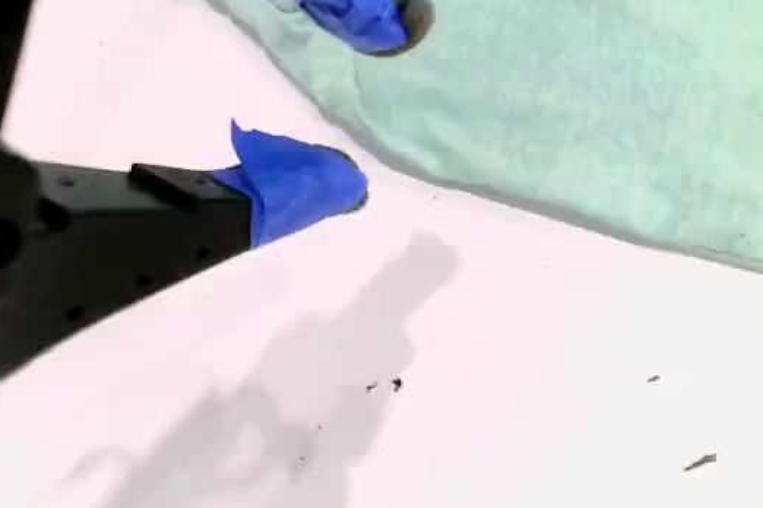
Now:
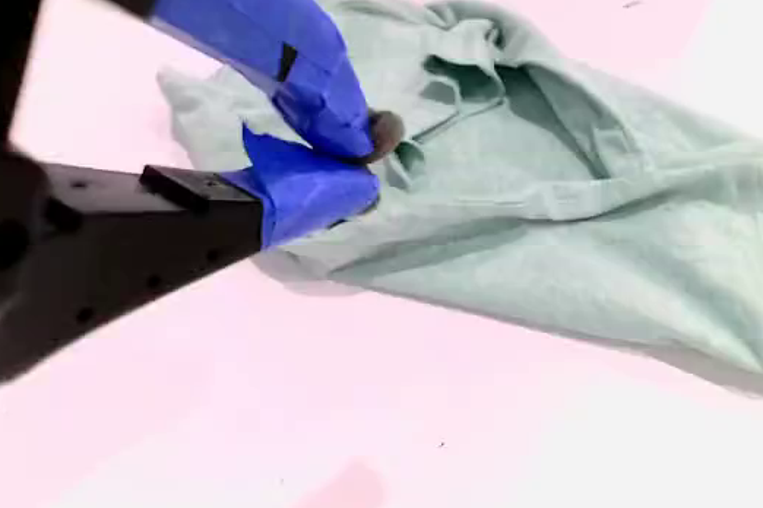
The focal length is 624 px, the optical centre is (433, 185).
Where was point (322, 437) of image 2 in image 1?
[306, 264]
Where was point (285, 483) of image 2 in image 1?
[272, 309]
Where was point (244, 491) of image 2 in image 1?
[232, 319]
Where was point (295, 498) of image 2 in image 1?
[284, 321]
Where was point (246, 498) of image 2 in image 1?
[234, 325]
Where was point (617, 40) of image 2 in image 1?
out of view
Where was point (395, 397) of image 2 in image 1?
[378, 221]
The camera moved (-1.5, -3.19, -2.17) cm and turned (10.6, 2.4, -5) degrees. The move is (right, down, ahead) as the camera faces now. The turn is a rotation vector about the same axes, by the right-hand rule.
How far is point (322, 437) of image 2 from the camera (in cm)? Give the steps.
Match in image 1: (306, 264)
Lens distortion: too large to triangulate
Depth ≈ 20.7 cm
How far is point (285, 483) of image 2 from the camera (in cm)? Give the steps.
Match in image 1: (272, 309)
Lens distortion: too large to triangulate
Depth ≈ 20.0 cm
